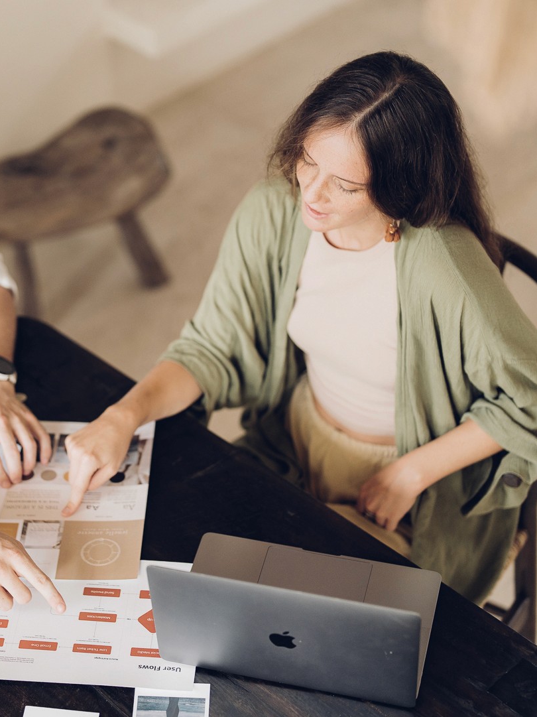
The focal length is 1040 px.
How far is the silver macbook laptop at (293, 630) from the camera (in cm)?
119.6
